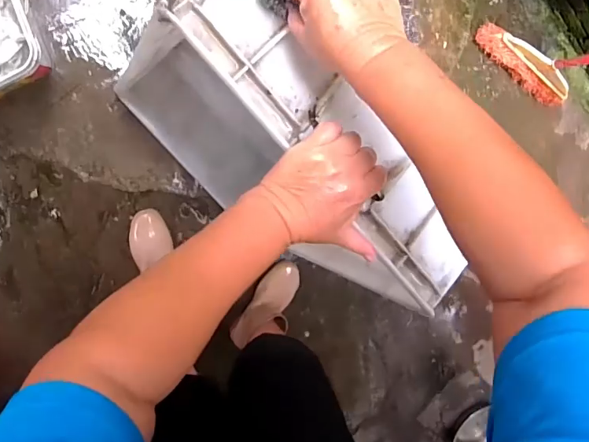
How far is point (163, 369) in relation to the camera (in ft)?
1.084

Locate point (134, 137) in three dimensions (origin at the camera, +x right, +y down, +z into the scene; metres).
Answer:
(-0.359, -0.183, 1.033)

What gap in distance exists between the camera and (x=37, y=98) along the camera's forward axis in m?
0.934

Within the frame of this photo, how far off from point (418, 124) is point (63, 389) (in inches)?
11.63

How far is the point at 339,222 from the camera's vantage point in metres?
0.441

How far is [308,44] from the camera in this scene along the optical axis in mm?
385

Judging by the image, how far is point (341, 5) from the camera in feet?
1.145

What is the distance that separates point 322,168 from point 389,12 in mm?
147

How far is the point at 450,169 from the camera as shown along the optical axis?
31.7cm

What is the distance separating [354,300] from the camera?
129.1 centimetres

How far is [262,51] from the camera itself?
0.423 m

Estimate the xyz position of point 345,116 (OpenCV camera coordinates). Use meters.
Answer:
(0.052, -0.104, 0.478)

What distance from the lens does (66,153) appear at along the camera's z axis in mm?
983

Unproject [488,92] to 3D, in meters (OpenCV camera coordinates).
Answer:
(0.562, -0.347, 1.274)
